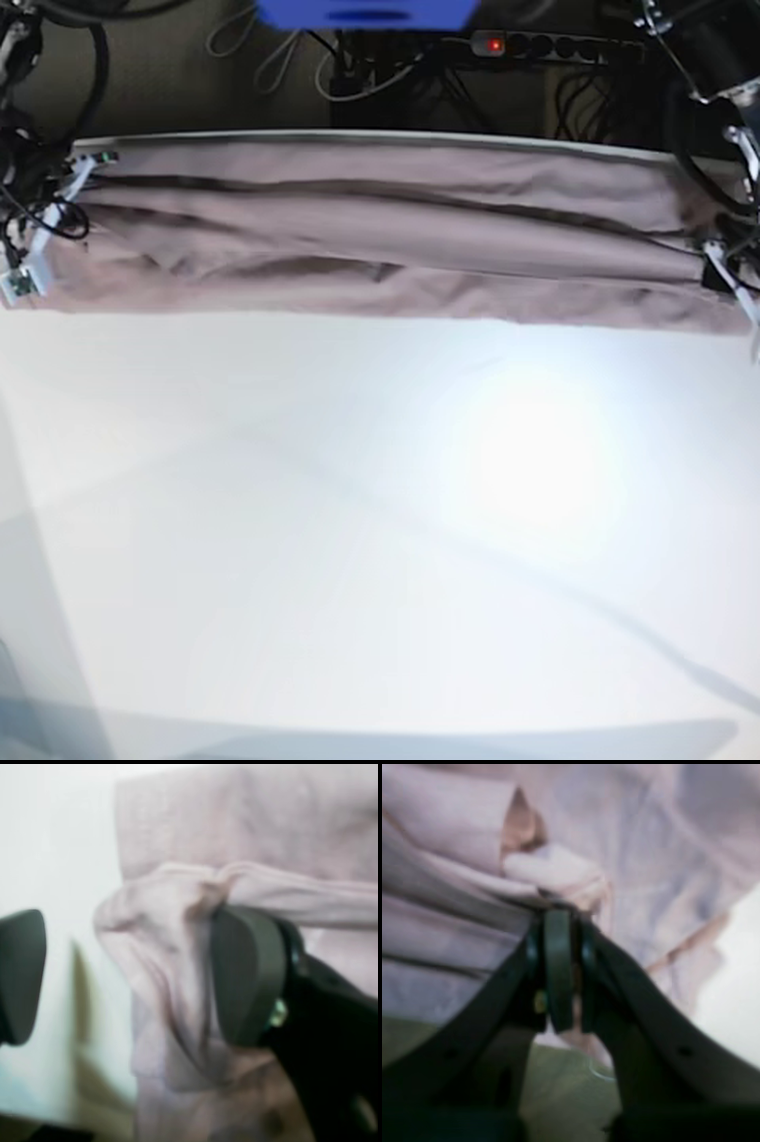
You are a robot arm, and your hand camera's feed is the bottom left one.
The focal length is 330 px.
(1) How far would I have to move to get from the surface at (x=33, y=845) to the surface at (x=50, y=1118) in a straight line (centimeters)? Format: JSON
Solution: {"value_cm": 13.2}
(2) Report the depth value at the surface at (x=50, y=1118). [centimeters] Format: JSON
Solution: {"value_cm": 15.6}
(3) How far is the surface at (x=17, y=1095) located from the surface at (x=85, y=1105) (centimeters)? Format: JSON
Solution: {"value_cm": 4.0}
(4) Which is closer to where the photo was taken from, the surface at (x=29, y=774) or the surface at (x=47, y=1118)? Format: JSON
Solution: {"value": "surface at (x=29, y=774)"}
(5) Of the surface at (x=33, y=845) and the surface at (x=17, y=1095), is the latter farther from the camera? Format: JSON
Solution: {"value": true}
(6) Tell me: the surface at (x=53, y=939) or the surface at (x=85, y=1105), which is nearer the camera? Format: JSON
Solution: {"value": "surface at (x=53, y=939)"}
